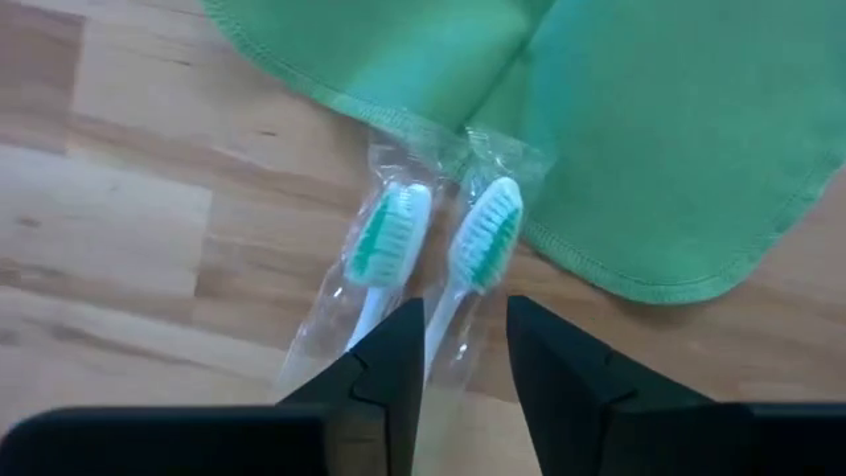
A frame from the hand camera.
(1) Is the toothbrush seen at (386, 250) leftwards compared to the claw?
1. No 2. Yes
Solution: 2
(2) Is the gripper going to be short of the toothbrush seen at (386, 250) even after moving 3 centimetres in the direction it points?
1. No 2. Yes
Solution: 1
